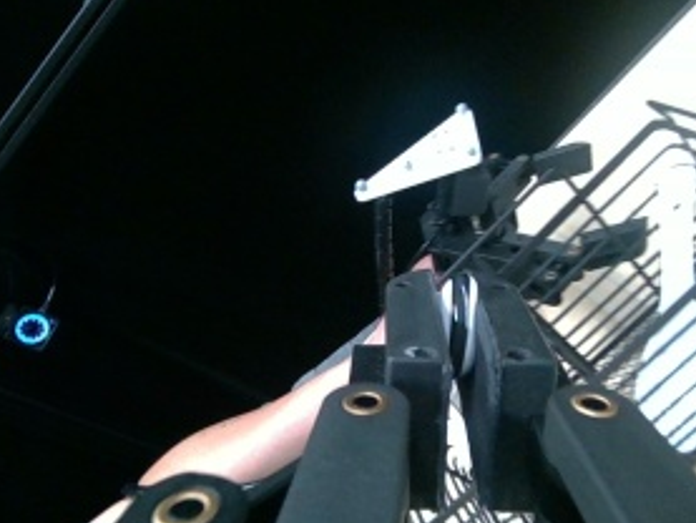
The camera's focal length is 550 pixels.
In this image, the depth of pixel (634, 6) is roughly 1026 mm.
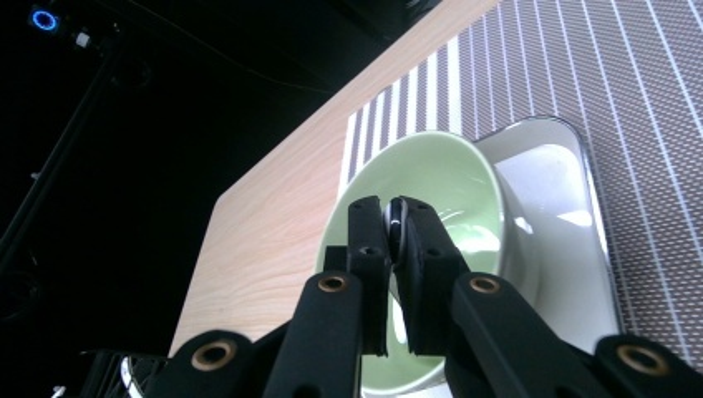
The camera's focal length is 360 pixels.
In this image, the depth of pixel (340, 62) is roughly 1574 mm.
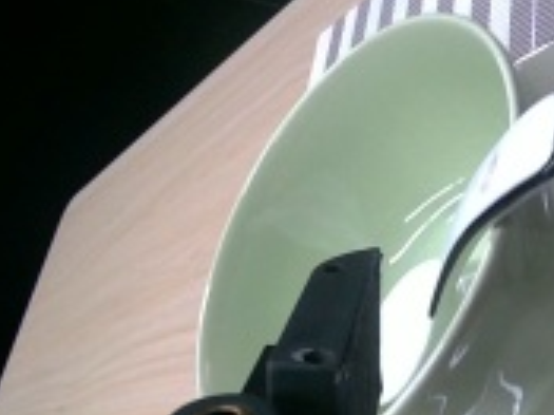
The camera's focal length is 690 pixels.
In this image, the depth of pixel (482, 308) is roughly 122 mm.
